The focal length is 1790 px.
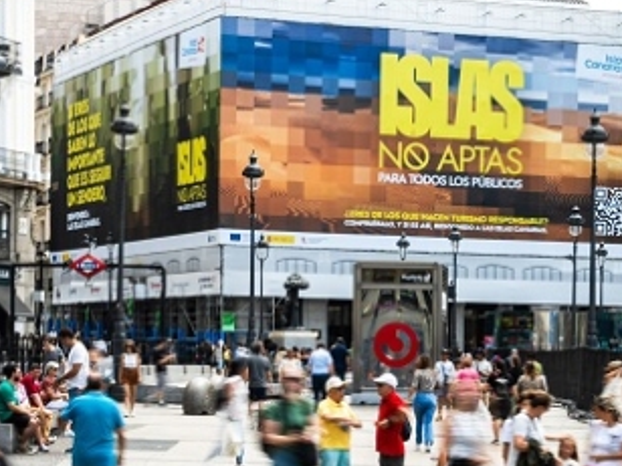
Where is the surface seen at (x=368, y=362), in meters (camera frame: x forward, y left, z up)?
(39.98, -1.29, -2.88)

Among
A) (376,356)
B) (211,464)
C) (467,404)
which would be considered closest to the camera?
(467,404)

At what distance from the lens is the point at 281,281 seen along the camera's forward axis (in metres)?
77.2

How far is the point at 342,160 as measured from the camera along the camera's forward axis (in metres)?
77.5

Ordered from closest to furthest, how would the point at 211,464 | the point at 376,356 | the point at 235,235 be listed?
the point at 211,464
the point at 376,356
the point at 235,235

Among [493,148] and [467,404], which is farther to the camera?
[493,148]

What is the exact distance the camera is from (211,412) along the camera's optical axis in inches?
1446

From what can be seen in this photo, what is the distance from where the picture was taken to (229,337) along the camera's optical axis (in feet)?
242

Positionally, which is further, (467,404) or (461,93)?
(461,93)

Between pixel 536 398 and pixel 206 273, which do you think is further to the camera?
pixel 206 273

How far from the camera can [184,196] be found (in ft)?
264

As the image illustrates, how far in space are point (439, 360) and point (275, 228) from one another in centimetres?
4060

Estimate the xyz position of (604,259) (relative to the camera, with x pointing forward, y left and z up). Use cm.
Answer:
(7909, -1307, -118)

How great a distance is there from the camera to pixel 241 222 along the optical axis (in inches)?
3009

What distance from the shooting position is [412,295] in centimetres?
3852

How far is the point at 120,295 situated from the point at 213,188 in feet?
124

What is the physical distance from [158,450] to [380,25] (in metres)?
53.2

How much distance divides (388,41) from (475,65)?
409 centimetres

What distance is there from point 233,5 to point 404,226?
1212cm

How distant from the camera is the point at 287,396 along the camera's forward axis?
14932 millimetres

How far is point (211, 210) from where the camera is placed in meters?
77.4

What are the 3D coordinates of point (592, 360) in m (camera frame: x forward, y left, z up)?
(36.77, -5.82, -2.64)

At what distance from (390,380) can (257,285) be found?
60374mm
